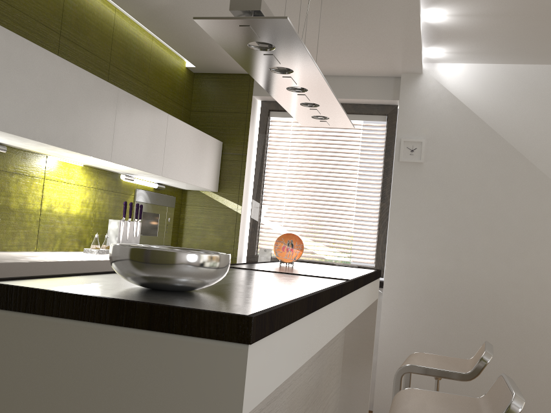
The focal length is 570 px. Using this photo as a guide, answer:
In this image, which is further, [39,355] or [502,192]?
[502,192]

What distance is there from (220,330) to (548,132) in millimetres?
3819

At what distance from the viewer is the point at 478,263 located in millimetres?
4249

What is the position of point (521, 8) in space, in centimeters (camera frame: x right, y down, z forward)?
(144, -116, 334)

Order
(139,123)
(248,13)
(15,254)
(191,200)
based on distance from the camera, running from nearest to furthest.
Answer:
(248,13) < (15,254) < (139,123) < (191,200)

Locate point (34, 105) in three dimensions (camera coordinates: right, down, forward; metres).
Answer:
(-1.10, -0.46, 2.66)

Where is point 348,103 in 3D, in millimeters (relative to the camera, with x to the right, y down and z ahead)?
(624, -873, 4871)

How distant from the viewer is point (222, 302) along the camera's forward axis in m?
1.32

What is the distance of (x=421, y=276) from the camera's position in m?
4.35

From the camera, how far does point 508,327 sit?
4161 mm

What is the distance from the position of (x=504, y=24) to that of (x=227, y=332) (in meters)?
3.23

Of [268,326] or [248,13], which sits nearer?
[268,326]

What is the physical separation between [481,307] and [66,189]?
9.86 feet

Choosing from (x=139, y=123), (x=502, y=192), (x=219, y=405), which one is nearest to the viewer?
(x=219, y=405)

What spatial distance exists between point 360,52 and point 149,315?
335cm

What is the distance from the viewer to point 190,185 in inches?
178

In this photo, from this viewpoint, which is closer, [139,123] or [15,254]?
[15,254]

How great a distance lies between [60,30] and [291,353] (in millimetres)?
2636

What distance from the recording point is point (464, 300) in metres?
4.25

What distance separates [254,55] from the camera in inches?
88.0

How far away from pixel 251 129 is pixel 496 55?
6.72 feet

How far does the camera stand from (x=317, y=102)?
114 inches

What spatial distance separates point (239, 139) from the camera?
4.94 m
